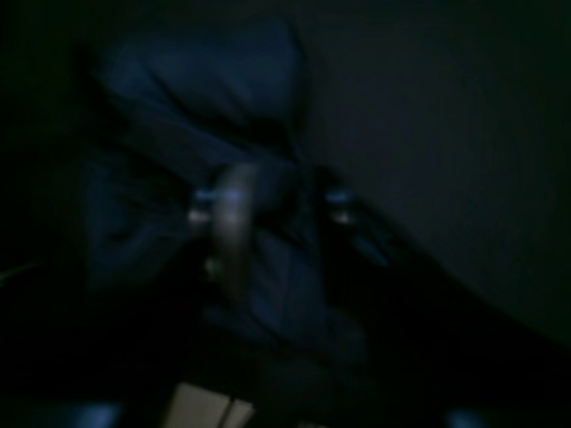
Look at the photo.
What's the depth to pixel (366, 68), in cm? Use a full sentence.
Relative to the camera, pixel (366, 68) sits at a depth of 19.6 centimetres.

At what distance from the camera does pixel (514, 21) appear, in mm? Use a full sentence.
Pixel (514, 21) lies at roughly 167 millimetres from the camera.

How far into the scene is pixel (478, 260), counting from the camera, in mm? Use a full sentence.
Pixel (478, 260) appears at a camera distance of 186 millimetres.

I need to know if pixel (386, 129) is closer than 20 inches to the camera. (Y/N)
Y

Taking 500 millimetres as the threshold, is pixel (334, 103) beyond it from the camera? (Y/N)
N

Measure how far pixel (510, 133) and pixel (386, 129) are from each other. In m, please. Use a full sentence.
distance from pixel (510, 133) to pixel (386, 129) is roughly 0.063 metres

